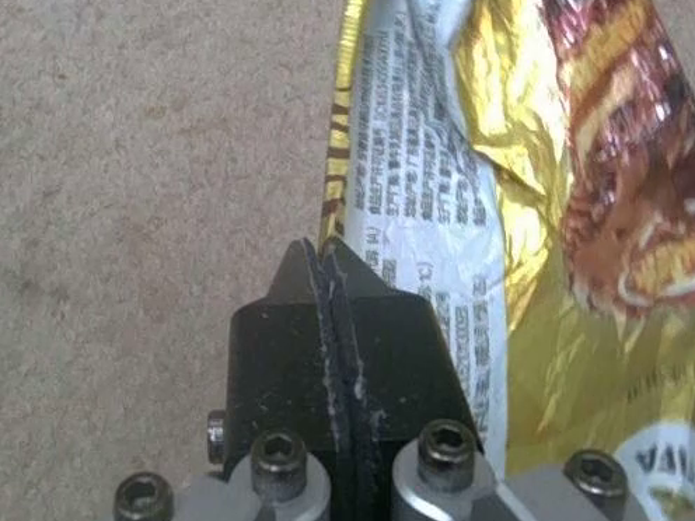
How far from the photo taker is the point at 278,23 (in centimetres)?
29.0

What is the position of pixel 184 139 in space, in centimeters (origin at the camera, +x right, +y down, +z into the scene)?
(-6.4, -3.5, 25.9)

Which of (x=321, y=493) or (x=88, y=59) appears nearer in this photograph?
(x=321, y=493)

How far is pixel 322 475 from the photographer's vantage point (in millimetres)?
95

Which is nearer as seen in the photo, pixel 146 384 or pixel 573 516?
pixel 573 516

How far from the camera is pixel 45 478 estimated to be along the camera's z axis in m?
0.198

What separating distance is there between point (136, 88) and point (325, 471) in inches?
7.74

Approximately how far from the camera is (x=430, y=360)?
11.6cm

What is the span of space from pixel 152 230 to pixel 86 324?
0.036 m

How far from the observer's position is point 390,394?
109mm

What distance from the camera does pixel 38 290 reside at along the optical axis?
222 millimetres

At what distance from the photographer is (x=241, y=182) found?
255mm

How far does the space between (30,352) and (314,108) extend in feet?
0.423

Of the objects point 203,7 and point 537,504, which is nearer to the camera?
point 537,504

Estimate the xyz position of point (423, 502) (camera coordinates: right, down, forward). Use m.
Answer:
(0.010, 0.024, 0.093)

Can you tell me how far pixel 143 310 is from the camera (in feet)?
0.744

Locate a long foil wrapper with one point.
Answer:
(566,191)

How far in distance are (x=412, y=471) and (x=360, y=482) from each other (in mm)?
10
